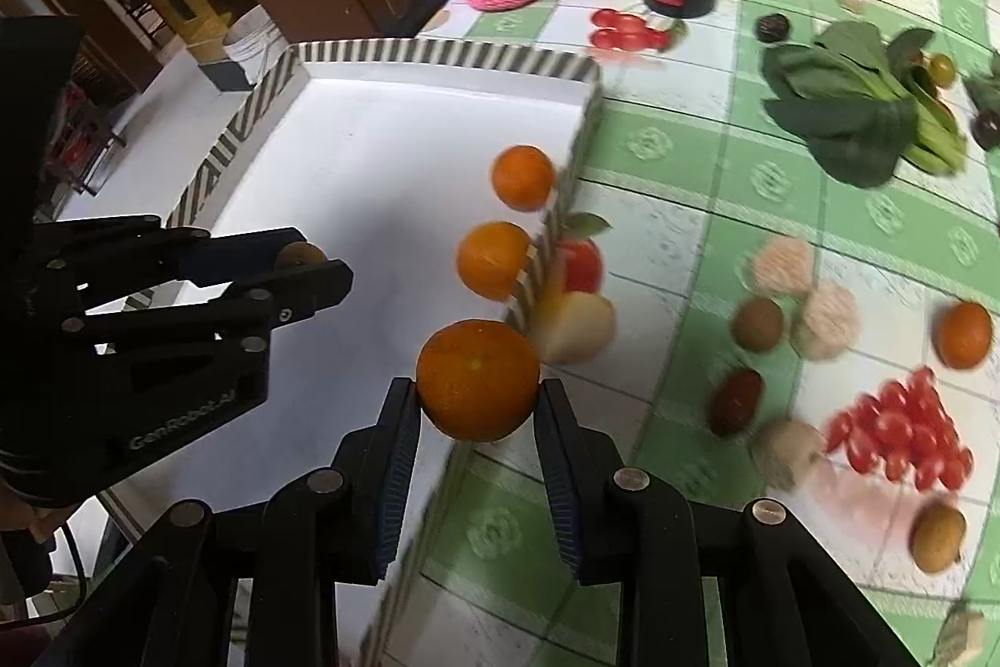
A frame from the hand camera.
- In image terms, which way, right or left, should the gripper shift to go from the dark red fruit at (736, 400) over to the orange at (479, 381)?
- Left
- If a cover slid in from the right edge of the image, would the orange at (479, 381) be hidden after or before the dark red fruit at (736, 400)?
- After
